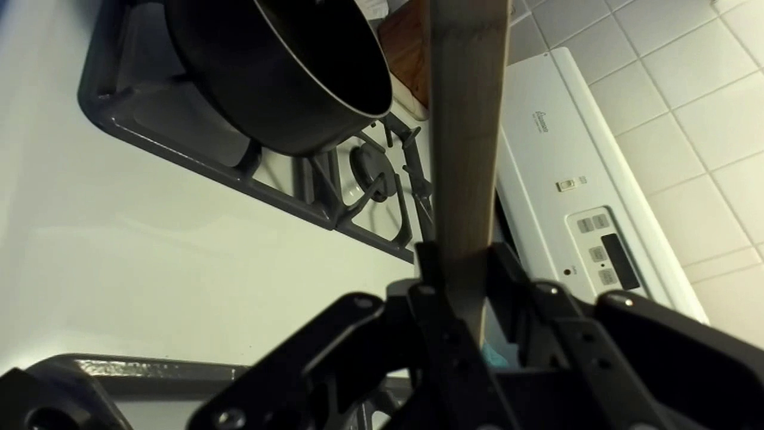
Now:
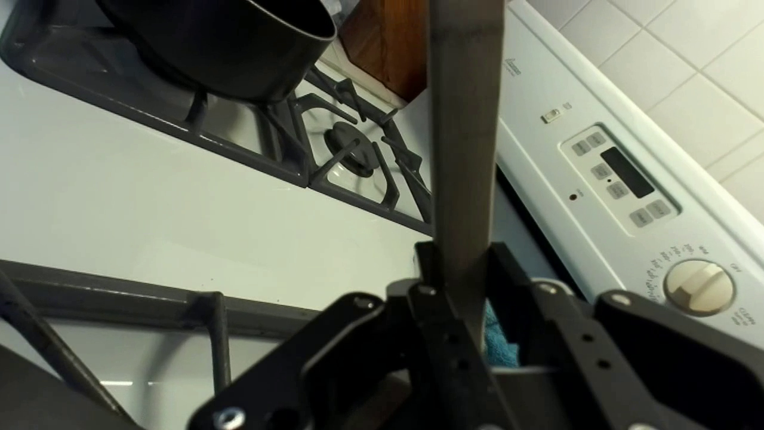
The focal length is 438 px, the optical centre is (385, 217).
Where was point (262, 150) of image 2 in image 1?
[295, 191]
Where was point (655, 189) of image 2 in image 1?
[639, 283]
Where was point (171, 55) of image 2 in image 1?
[239, 115]
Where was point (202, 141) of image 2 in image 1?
[250, 190]
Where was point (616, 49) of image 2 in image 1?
[639, 123]
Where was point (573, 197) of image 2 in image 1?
[567, 272]
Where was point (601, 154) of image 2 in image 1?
[602, 237]
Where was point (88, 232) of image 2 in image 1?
[153, 307]
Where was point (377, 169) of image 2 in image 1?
[393, 197]
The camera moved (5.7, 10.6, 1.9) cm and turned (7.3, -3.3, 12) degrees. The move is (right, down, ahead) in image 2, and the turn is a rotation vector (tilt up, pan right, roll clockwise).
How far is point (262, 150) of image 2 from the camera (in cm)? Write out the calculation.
In image 1: (295, 191)
Lens distortion: small
Without the rotation = (295, 191) rotated by (-7.3, 3.3, -12) degrees = (323, 263)
Shift in y = 263 - 150 = 113 px
Pixels from centre = 263 - 217 = 46 px
Depth = (focal length × move down - pixels from centre × move ahead) / shift = (438 × 10.6 - 46 × 1.9) / 113 = (4642.8 - 87.4) / 113 = 4555.4 / 113 = 40.3 cm
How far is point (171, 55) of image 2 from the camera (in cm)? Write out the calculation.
In image 1: (239, 115)
Lens distortion: small
Without the rotation = (239, 115) rotated by (-7.3, 3.3, -12) degrees = (257, 202)
Shift in y = 202 - 55 = 147 px
Pixels from centre = 202 - 217 = -15 px
Depth = (focal length × move down - pixels from centre × move ahead) / shift = (438 × 10.6 - (-15) × 1.9) / 147 = (4642.8 - (-28.5)) / 147 = 4671.3 / 147 = 31.8 cm
